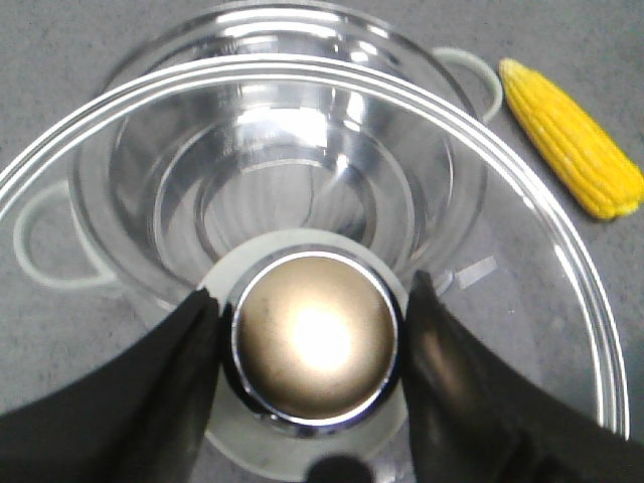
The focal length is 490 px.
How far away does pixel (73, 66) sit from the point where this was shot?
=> It's about 477 millimetres away.
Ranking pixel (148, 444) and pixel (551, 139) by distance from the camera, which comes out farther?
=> Pixel (551, 139) is deeper.
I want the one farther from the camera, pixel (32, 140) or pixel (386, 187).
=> Pixel (32, 140).
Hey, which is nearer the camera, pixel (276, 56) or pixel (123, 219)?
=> Pixel (276, 56) is nearer the lens.
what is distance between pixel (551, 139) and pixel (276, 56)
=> About 330 millimetres apart.
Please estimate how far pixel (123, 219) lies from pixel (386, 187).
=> Just about 179 millimetres.
